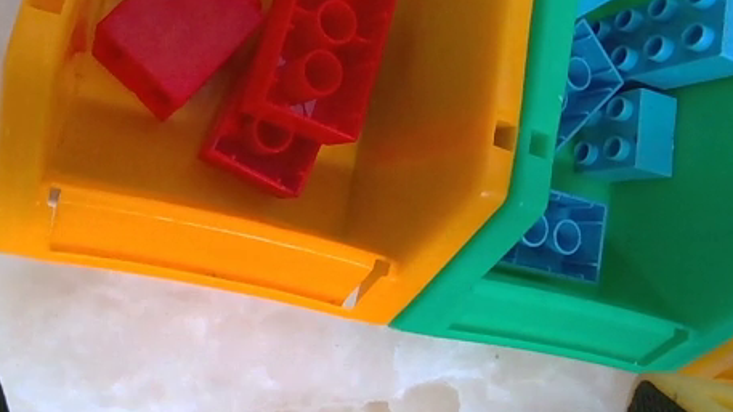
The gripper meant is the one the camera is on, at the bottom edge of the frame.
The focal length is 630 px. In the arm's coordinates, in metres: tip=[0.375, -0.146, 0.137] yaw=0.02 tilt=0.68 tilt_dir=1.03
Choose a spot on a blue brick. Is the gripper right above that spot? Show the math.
Blue brick: at (700, 32)
Going straight down, the gripper lands at: (163, 311)
Error right in the image ≈ 0.174 m
Error up in the image ≈ 0.097 m
Image right, in the arm's axes = (cos(yaw), sin(yaw)) = (cos(0.02), sin(0.02)) = (1.000, 0.020)
Image up, in the arm's axes = (-sin(yaw), cos(yaw)) = (-0.020, 1.000)
Move = error right × image right + error up × image up = 0.174 × (1.000, 0.020) + 0.097 × (-0.020, 1.000) = (0.172, 0.100) m
Goal = tip + move = (0.375, -0.146) + (0.172, 0.100) = (0.547, -0.046) m
Length of the move = √(0.172² + 0.100²) = 0.199 m
Lined up (within 0.02 m)? 0.199 ≥ 0.02, so no
